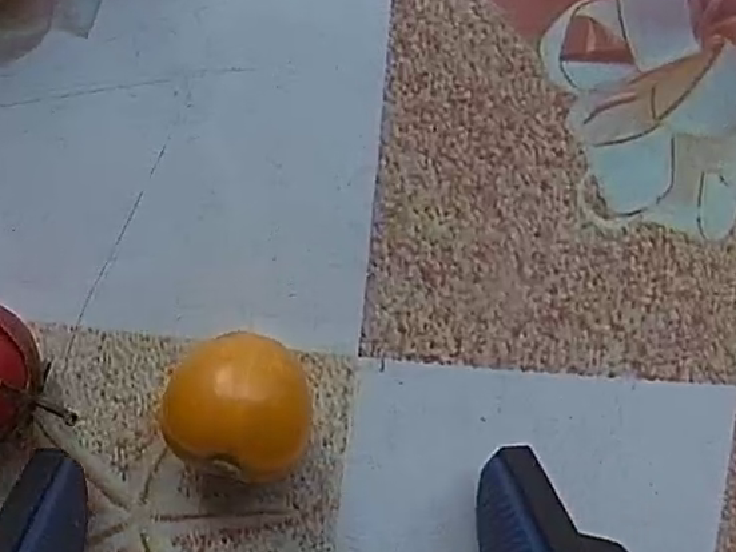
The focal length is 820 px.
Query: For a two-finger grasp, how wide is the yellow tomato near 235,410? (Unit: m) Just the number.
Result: 0.020
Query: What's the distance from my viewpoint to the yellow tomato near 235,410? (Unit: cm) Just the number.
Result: 10.7
